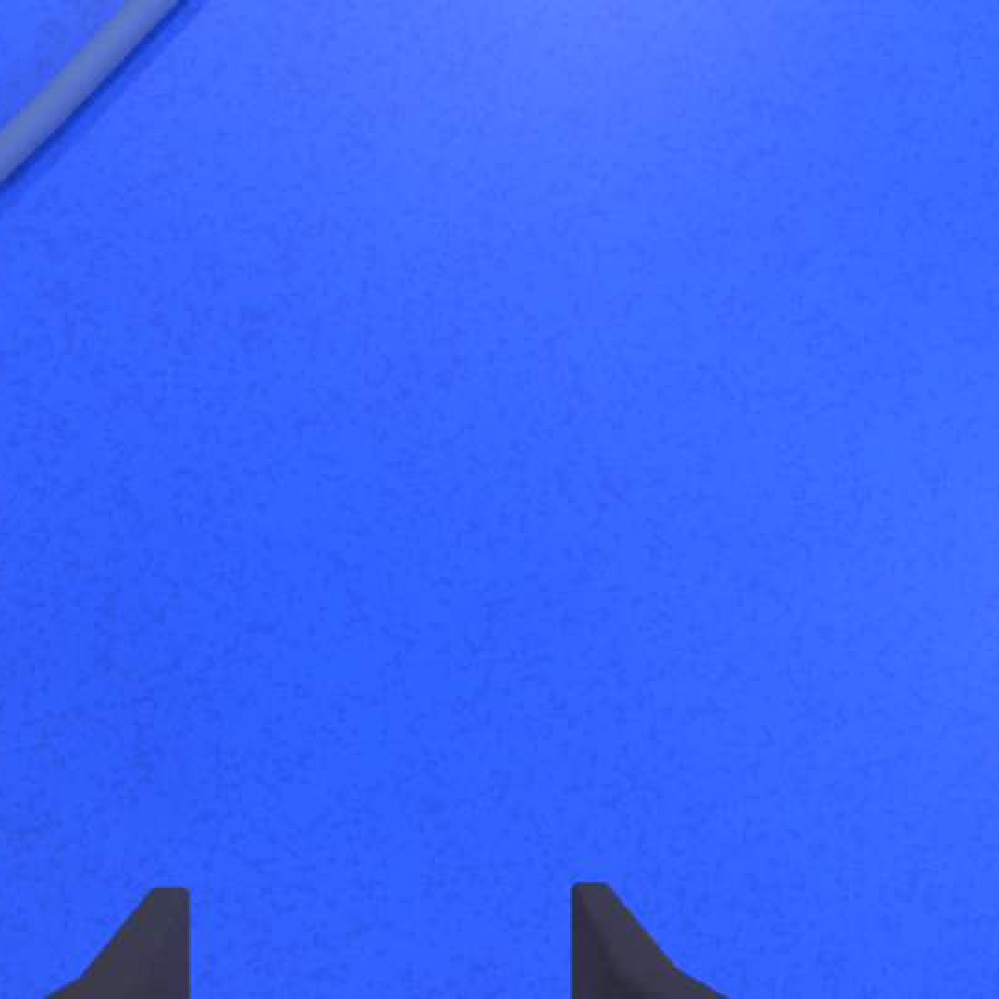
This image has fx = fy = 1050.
**Question:** If I'm the end effector, what's the offset to the point at <903, 609> from my fingertips in inches?
**Answer:** right: 4.0 inches, then up: 1.4 inches, then forward: 3.1 inches

**Question:** Please say if the point at <13, 143> is on the left or right of the tool.
**Answer:** left

**Question:** To get the tool pointing straight at the point at <968, 406>, which way do I go and by how much in inches?
**Answer:** right: 4.5 inches, then up: 2.9 inches

**Question:** Distance of the point at <13, 143> from the lens in inches?
**Answer:** about 7.4 inches

**Question:** fingertips to the point at <968, 406>, forward component along the tool axis only in inches?
**Answer:** about 3.2 inches

**Question:** In the wrist camera image, does the gripper need to move up or down to point straight at the point at <13, 143>?
**Answer:** up

